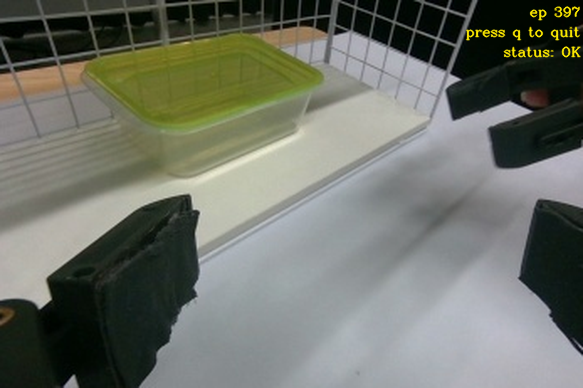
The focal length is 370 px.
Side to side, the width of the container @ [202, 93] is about 14.4 centimeters.
